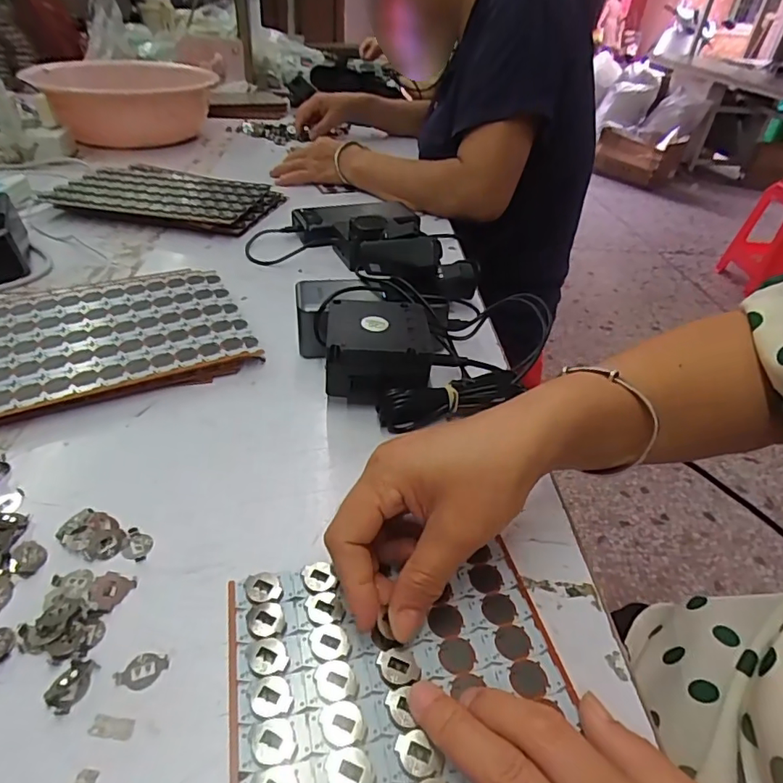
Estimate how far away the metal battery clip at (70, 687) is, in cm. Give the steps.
Opposite edges: (93, 661), (51, 708)
Physical size ~ 2.9 cm
Size in pixels = sqrt((93 - 51)**2 + (708 - 661)**2) = 63 px
Focal length ~ 520 px
Depth = focal length * physical size / size in pixels = 520 * 2.9 / 63 = 23.9 cm
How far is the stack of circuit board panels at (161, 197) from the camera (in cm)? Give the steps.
Opposite edges: (60, 184), (267, 216)
Physical size ~ 29.1 cm
Size in pixels = sqrt((267 - 60)**2 + (216 - 184)**2) = 209 px
Depth = focal length * physical size / size in pixels = 520 * 29.1 / 209 = 72.4 cm
